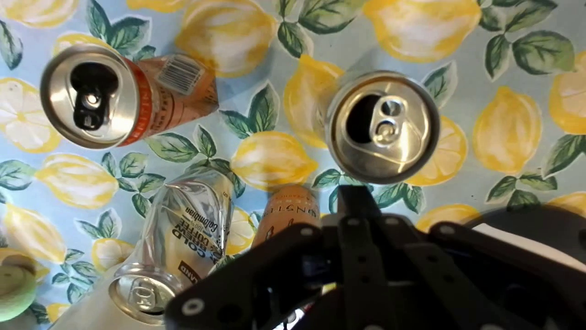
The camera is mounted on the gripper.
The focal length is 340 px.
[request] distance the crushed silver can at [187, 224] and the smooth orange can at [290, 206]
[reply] 93 millimeters
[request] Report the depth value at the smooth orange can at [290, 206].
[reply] 316 millimeters
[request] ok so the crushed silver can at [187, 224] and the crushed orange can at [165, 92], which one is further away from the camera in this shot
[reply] the crushed silver can
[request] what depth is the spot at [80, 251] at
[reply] 424 millimeters
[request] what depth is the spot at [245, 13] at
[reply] 283 millimeters
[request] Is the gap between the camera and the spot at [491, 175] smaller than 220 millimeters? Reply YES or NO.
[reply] NO
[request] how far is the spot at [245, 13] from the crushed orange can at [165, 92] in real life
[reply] 130 millimeters
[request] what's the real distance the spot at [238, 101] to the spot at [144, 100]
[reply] 145 millimeters
